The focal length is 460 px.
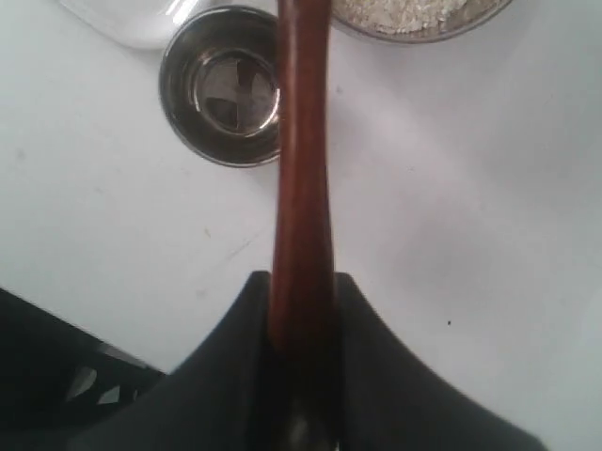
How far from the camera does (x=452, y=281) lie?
1.058 ft

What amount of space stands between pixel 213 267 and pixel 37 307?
10.8cm

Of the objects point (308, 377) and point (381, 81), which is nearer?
point (308, 377)

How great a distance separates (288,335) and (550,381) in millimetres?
330

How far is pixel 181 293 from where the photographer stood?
0.296 m

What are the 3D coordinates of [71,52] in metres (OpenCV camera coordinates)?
(-0.129, -0.086, 0.265)

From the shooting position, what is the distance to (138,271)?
0.289m

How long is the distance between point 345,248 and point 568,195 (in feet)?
0.533

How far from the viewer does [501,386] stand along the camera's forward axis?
1.117 ft

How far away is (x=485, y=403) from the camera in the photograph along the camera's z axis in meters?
0.341

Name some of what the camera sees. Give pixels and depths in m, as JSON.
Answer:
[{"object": "cup", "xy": [222, 85], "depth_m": 0.259}, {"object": "spoon", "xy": [303, 160], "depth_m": 0.095}]

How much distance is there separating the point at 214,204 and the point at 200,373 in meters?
0.219

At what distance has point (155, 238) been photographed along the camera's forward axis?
0.288 metres

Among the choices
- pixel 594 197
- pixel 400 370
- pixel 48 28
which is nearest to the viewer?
pixel 400 370

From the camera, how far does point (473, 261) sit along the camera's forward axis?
32.3 centimetres

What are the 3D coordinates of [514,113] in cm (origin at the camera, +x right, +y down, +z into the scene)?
(14.3, -6.1, 31.2)

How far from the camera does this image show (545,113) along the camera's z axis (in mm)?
316

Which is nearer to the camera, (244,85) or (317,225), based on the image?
(317,225)
